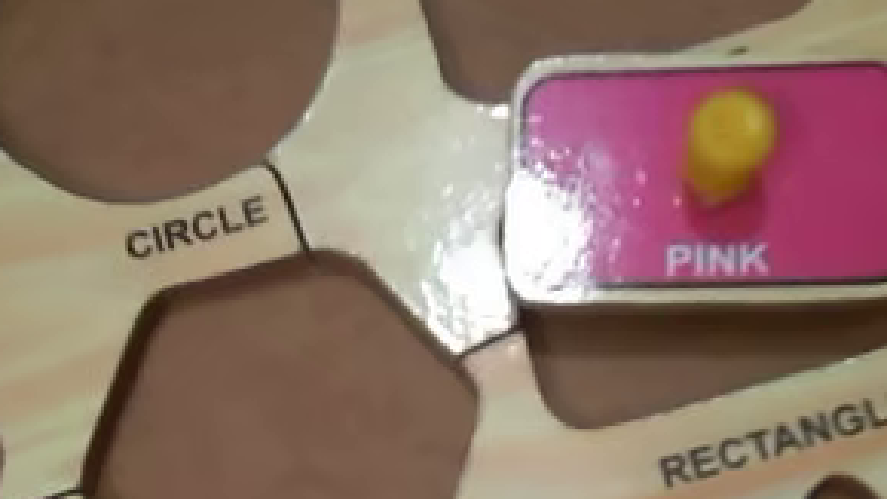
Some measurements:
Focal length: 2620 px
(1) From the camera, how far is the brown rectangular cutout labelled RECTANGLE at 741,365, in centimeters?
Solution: About 43.8 cm.
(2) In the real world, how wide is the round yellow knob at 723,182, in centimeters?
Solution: Close to 1.4 cm.
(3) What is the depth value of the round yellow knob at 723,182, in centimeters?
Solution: Around 43.2 cm.
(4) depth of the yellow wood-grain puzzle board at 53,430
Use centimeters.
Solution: Somewhere near 45.8 cm.
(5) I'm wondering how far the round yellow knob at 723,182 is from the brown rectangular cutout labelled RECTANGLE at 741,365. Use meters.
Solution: approx 0.031 m
